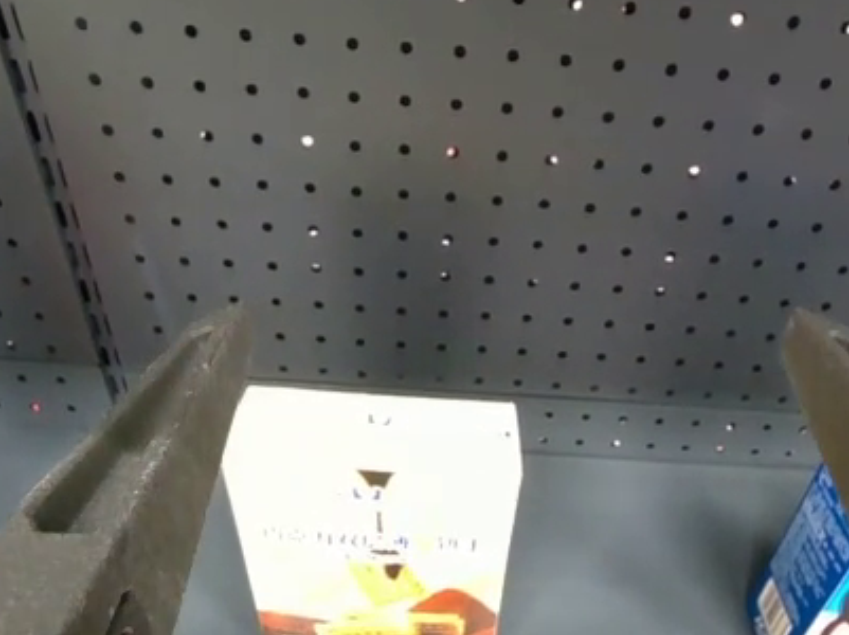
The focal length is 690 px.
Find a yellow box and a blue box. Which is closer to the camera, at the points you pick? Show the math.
Yellow box: pixel (371, 523), depth ≈ 29.4 cm
Blue box: pixel (837, 591), depth ≈ 32.4 cm
Comparison: 29.4 < 32.4
Answer: yellow box
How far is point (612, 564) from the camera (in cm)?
44.3
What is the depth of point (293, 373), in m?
0.438
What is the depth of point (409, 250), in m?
0.387
